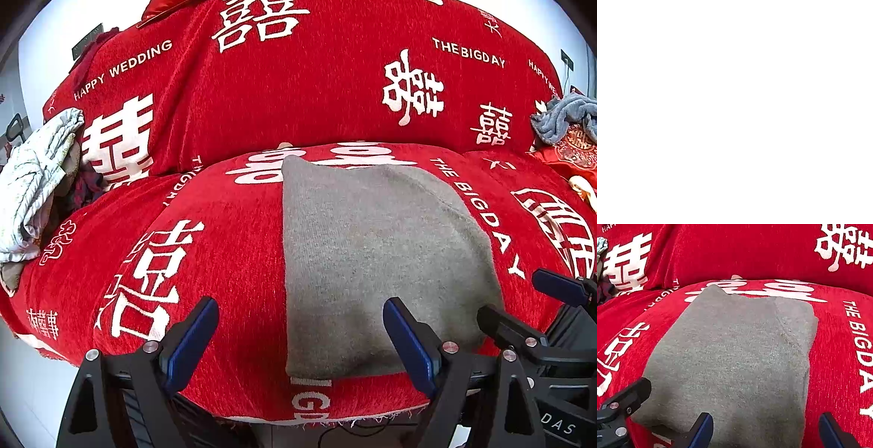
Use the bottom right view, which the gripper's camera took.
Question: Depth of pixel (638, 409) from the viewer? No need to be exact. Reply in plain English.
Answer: The photo places pixel (638, 409) at a depth of 0.17 m.

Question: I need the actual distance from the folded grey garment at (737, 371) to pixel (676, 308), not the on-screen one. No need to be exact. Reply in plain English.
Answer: The segment joining the folded grey garment at (737, 371) and pixel (676, 308) has a length of 0.32 m.

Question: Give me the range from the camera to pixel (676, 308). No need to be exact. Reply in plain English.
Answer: From the lens, pixel (676, 308) is about 0.45 m away.

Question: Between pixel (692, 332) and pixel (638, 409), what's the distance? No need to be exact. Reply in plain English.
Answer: Pixel (692, 332) and pixel (638, 409) sit about 0.11 m from each other.

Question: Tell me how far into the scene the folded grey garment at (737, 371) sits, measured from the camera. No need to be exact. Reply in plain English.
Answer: The photo places the folded grey garment at (737, 371) at a depth of 0.18 m.

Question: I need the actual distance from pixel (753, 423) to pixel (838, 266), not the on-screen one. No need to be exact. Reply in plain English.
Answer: Straight-line distance, pixel (753, 423) to pixel (838, 266): 0.51 m.

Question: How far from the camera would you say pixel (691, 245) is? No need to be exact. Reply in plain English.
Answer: The depth of pixel (691, 245) is 0.57 m.

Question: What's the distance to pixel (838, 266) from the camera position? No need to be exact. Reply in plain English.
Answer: In camera coordinates, pixel (838, 266) has a depth of 0.45 m.

